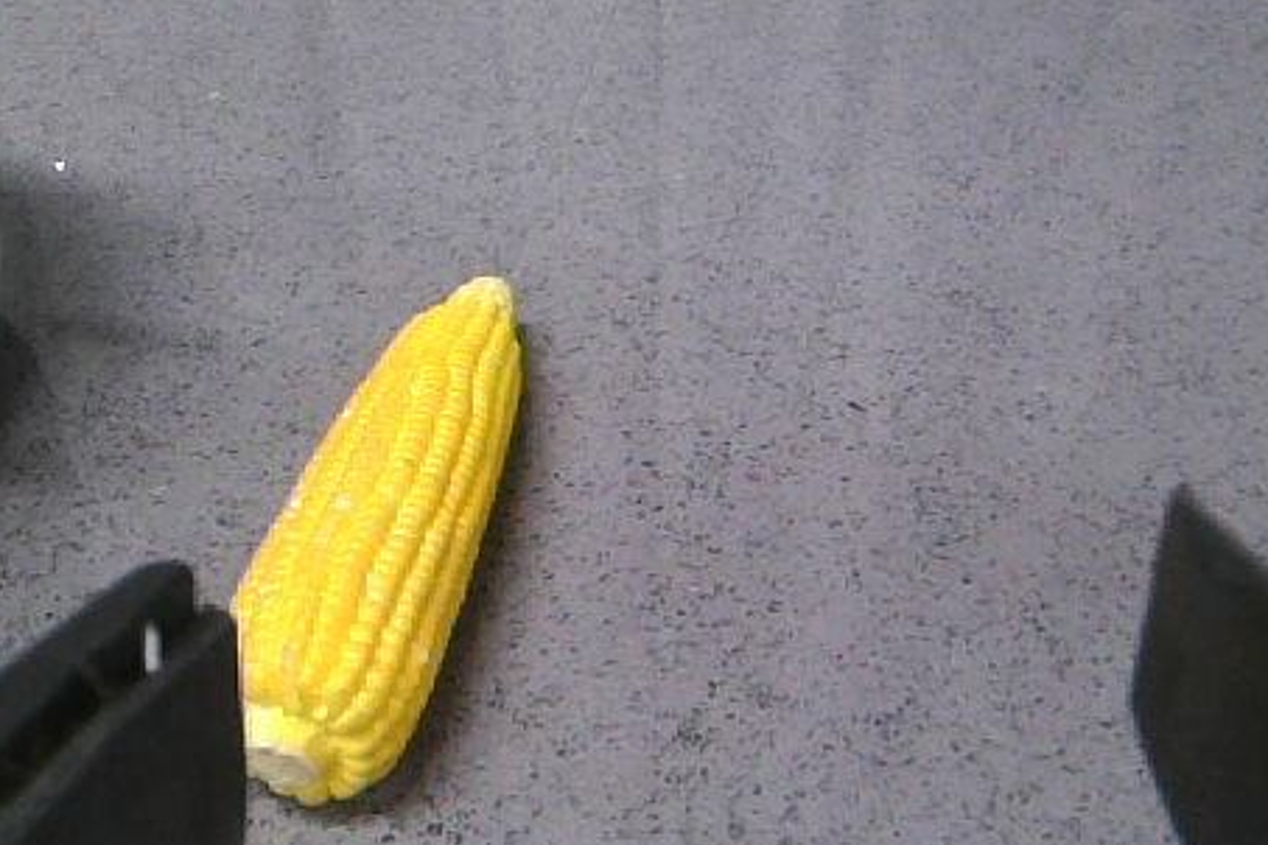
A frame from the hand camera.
Q1. Let's figure out how wide the corn at (356, 583) is. (in mm)
A1. 48 millimeters.

Q2. How much distance separates the camera from the corn at (356, 583) (mm)?
A2. 320 millimeters.

